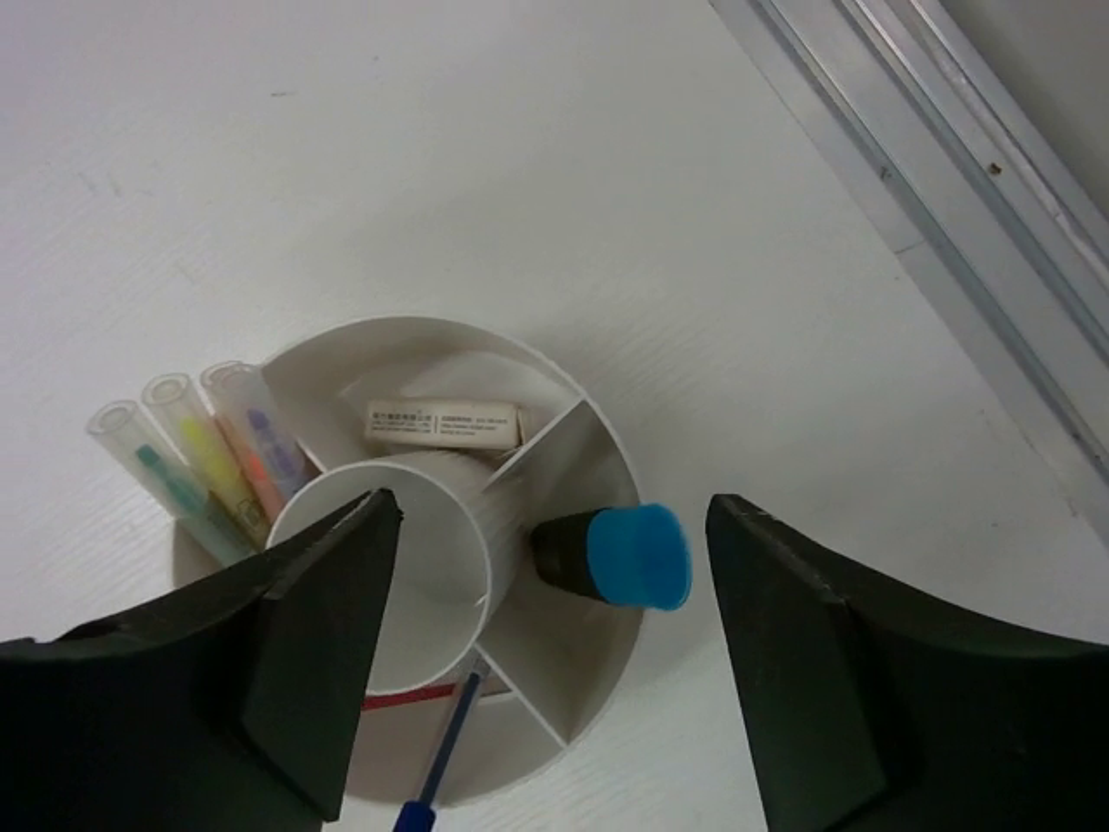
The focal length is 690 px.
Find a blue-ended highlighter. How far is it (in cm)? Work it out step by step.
Position in the image: (614, 555)
Edge pixels: (610, 508), (610, 604)
Size in pixels = 604 − 508 = 96 px
Physical size ≈ 2.6 cm
Depth = focal length × physical size / size in pixels = 690 × 2.6 / 96 = 18.7 cm
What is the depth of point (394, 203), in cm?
30.3
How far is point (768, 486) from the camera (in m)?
0.287
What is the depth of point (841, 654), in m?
0.080
